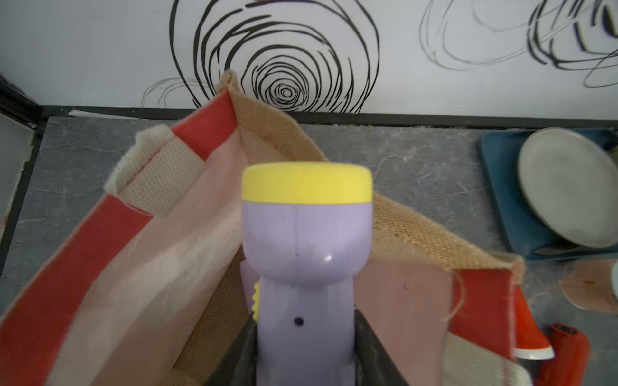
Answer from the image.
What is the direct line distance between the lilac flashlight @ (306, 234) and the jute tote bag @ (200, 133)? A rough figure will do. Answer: 9 centimetres
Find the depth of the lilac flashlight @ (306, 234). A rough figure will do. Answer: 6 centimetres
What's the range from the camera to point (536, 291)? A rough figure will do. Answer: 35 centimetres
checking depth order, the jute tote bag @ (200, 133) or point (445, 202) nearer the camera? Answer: the jute tote bag @ (200, 133)
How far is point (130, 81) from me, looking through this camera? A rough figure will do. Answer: 34 centimetres
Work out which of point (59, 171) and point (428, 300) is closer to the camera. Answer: point (428, 300)
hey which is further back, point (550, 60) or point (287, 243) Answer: point (550, 60)
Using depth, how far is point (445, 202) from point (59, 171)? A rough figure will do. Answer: 62 centimetres
